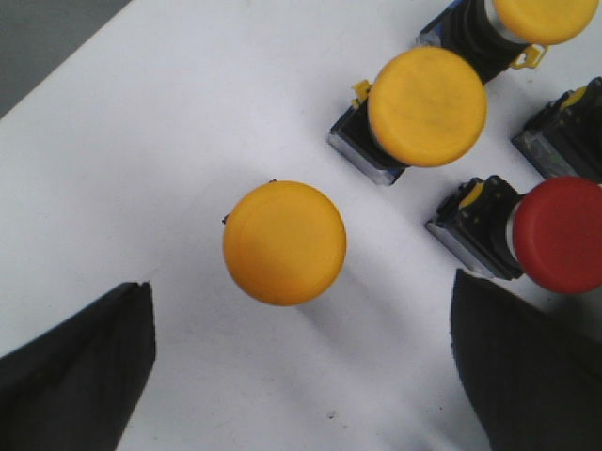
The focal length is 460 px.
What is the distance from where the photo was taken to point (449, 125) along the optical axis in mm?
146

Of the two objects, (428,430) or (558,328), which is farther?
(428,430)

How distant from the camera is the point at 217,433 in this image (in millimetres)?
210

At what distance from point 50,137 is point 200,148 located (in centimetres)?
6.5

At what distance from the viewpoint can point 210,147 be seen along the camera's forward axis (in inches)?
8.37

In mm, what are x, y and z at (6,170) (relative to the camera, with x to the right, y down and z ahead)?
(-129, -15, 202)

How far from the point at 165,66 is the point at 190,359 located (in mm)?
134

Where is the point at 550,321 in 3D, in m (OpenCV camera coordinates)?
(0.045, 0.021, 0.084)

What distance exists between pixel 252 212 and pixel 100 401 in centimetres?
6.7

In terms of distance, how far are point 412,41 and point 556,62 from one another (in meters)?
0.075

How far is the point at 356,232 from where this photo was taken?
22.0cm

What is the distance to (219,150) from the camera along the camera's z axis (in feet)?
0.699

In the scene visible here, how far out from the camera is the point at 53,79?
0.204 m

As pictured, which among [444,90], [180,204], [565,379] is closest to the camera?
[565,379]

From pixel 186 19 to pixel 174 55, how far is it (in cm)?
1.8

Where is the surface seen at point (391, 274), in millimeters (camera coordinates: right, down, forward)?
(43, 34, 221)

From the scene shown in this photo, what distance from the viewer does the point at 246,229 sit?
0.453ft

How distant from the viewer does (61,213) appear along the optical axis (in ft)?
0.671

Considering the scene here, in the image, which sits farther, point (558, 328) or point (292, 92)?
point (292, 92)

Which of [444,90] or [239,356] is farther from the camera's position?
[239,356]

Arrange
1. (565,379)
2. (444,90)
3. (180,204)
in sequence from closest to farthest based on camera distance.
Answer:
1. (565,379)
2. (444,90)
3. (180,204)

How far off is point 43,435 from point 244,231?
78 mm

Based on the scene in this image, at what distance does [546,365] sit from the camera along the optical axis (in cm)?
7.8
